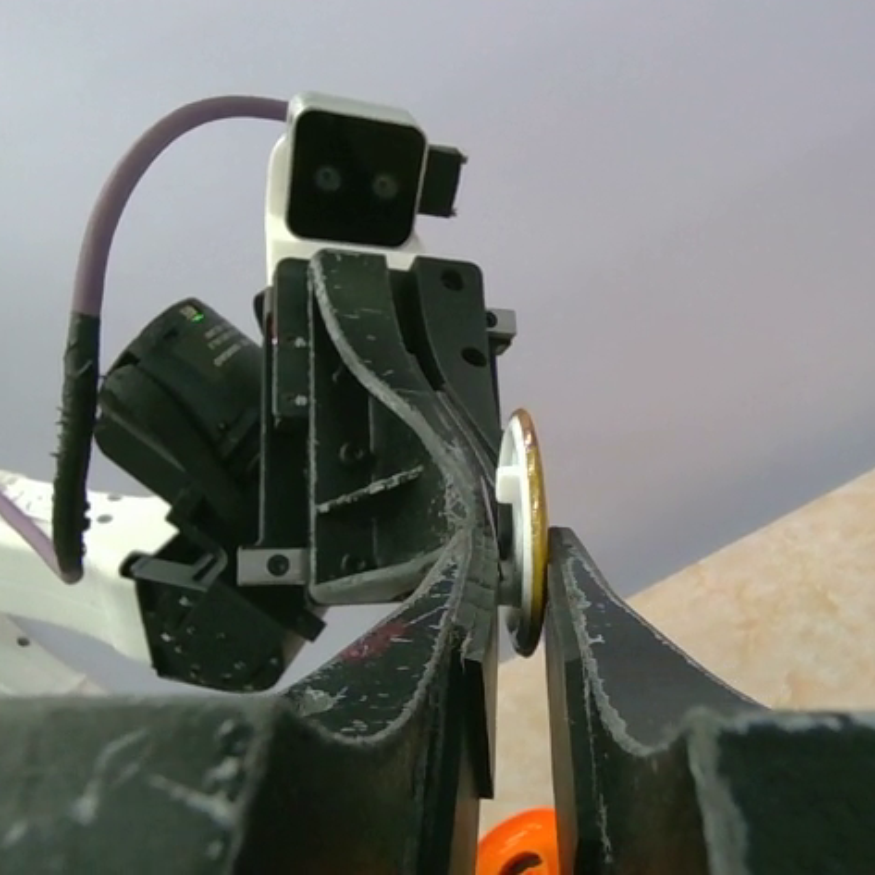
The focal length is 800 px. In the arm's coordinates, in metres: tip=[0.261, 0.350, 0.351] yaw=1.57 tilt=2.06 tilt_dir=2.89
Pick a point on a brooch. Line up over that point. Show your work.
Brooch: pixel (520, 524)
Where the gripper would land: below the picture
Gap right in the picture ≈ 0.004 m
Gap up in the picture ≈ -0.009 m (measured in the arm's xy plane; from this camera angle, the point appears above the landing spot)
Picture right, in the arm's axes = (cos(yaw), sin(yaw)) = (cos(1.57), sin(1.57)) = (0.001, 1.000)
Picture up, in the arm's axes = (-sin(yaw), cos(yaw)) = (-1.000, 0.001)
Move = gap right · picture right + gap up · picture up = 0.004 · (0.001, 1.000) + (-0.009) · (-1.000, 0.001) = (0.009, 0.004) m
New position = tip + move = (0.261, 0.350) + (0.009, 0.004) = (0.270, 0.354) m
Distance to move = √(0.009² + 0.004²) = 0.010 m
Lined up to begin with (within 0.02 m)? 0.010 < 0.02, so yes
